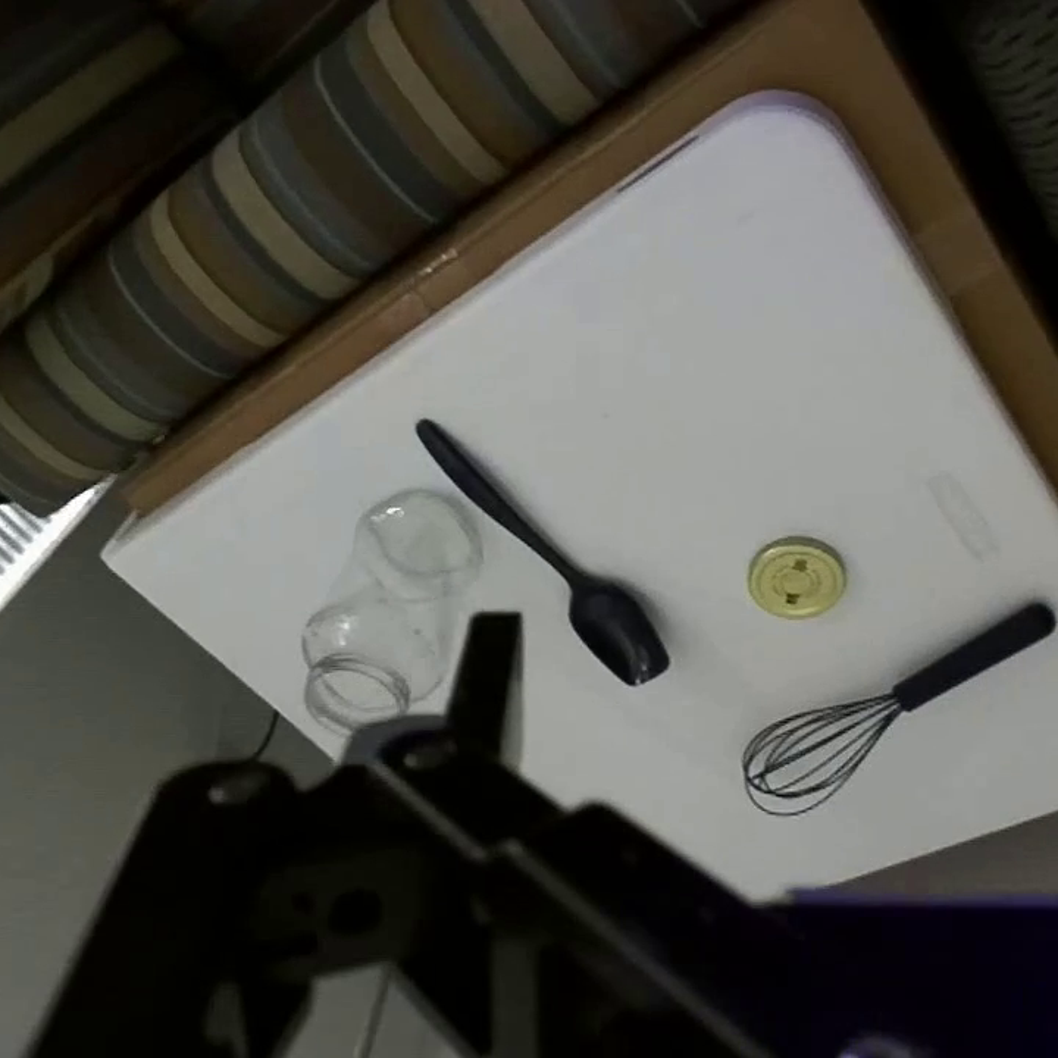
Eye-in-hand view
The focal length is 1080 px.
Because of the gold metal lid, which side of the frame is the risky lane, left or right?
Right.
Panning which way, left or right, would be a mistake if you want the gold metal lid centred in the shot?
Left.
